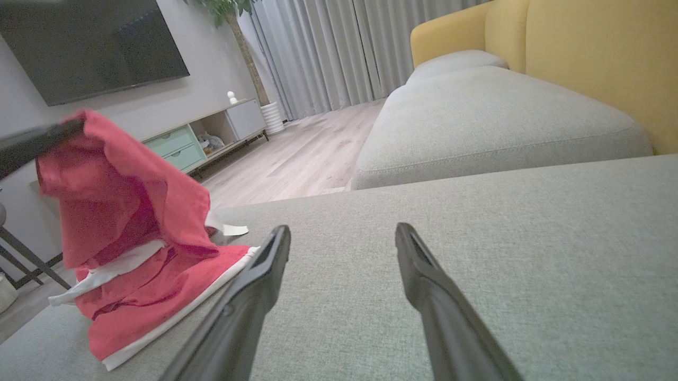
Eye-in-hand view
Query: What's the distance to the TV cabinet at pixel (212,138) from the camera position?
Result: 2.516 m.
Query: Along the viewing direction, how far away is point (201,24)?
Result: 2.656 m.
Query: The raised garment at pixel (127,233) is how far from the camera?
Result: 0.296 m.
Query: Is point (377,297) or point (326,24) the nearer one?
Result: Point (377,297).
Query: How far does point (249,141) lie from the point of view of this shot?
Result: 3.243 m.
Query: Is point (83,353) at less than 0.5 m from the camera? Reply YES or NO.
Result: YES.
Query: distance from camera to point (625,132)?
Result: 0.421 m.
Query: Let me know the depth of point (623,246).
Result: 0.176 m.
